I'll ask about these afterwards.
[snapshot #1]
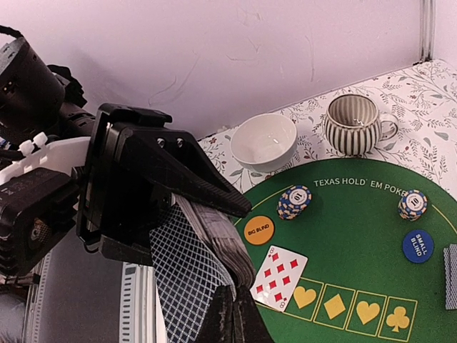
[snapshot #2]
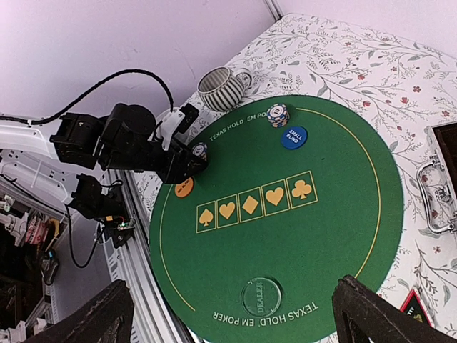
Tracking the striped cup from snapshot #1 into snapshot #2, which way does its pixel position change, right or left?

Left

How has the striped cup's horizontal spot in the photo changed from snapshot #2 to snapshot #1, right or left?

Right

